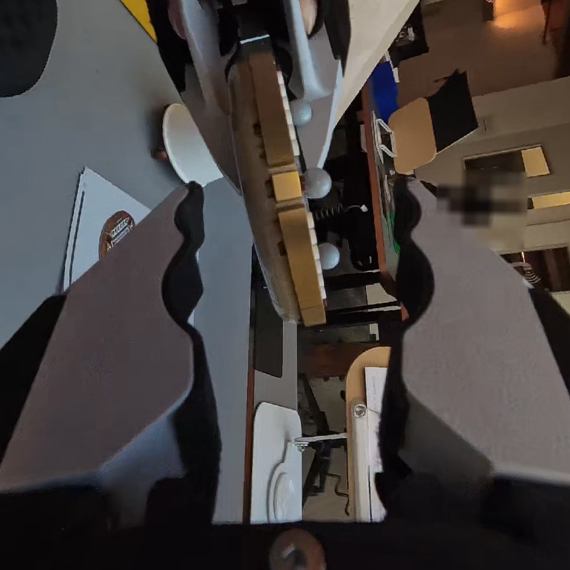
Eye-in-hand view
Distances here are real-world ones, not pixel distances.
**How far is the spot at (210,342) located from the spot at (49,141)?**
271 mm

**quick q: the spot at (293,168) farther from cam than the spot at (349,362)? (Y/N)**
N

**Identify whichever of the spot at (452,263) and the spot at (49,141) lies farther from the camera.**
the spot at (49,141)

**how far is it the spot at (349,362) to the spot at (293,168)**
2939 mm

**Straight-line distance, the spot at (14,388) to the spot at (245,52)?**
187 mm

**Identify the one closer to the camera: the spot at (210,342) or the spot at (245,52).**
the spot at (245,52)

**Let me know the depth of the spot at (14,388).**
78 mm

